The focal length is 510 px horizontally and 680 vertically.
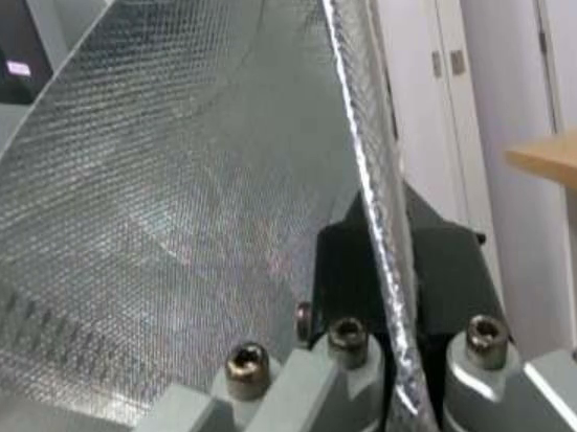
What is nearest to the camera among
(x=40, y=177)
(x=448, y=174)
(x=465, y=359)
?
(x=465, y=359)

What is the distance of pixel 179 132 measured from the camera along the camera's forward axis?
164mm

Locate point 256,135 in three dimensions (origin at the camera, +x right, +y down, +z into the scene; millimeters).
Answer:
(-10, -20, 169)

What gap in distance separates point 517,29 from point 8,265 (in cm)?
125.6

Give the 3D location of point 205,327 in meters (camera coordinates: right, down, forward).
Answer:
(-0.026, 0.027, 0.170)

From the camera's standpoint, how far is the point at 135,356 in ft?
0.54

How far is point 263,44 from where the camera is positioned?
16.4 cm

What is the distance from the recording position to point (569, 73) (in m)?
1.18

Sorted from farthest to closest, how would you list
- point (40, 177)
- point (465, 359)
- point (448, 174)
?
point (448, 174) > point (40, 177) > point (465, 359)

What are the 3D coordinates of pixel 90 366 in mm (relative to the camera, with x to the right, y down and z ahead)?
(-58, 34, 160)

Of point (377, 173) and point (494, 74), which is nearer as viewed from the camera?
point (377, 173)

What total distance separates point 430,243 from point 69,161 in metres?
0.10

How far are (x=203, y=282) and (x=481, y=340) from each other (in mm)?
102

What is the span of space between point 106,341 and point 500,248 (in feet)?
4.14

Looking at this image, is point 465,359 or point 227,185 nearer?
point 465,359

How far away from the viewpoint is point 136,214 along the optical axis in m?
0.16

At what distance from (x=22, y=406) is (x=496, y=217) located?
125.7 centimetres

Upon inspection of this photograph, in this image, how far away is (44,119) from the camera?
15.4cm

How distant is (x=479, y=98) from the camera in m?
1.21

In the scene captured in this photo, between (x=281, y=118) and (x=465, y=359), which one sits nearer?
(x=465, y=359)

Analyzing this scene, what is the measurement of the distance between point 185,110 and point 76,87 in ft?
0.10

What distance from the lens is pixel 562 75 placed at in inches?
46.54

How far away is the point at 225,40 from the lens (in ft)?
0.53
